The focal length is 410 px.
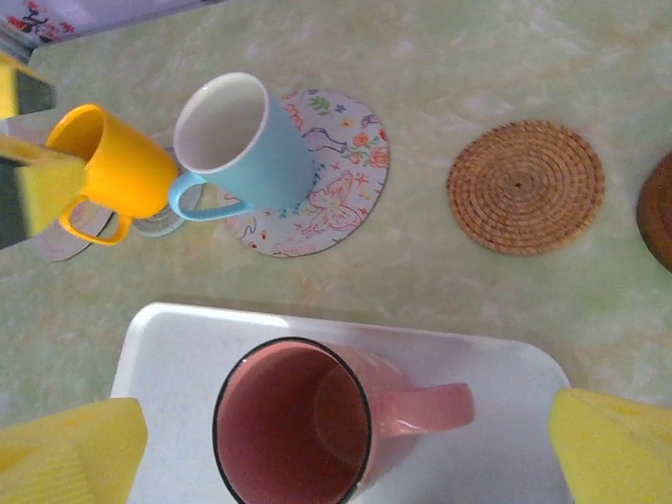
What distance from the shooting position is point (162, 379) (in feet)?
1.240

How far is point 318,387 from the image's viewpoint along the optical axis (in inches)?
12.10

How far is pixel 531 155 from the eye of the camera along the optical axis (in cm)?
30.6

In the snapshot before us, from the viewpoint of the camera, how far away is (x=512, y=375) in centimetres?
27.0

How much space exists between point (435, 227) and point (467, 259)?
3.7cm

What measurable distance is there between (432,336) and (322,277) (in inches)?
4.15

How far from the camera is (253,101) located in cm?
32.2

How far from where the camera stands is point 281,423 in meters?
0.265

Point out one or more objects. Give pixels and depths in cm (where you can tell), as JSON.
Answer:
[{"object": "woven coaster", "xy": [525, 187], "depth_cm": 30.1}, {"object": "blue cup", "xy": [247, 142]}, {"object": "pink cup", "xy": [305, 431], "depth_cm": 29.0}, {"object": "white tray", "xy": [494, 410], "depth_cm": 26.9}]

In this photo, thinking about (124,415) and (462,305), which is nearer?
(124,415)

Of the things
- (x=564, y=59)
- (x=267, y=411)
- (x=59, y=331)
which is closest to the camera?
(x=267, y=411)

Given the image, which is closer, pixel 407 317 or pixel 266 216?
pixel 407 317

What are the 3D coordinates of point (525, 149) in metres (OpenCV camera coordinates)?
(0.142, -0.078, 0.309)

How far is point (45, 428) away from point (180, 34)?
572 mm

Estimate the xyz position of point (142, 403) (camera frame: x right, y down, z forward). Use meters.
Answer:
(-0.184, 0.141, 0.379)

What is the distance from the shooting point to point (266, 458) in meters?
0.233

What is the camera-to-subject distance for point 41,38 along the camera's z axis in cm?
68.7

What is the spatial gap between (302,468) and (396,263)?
0.162m
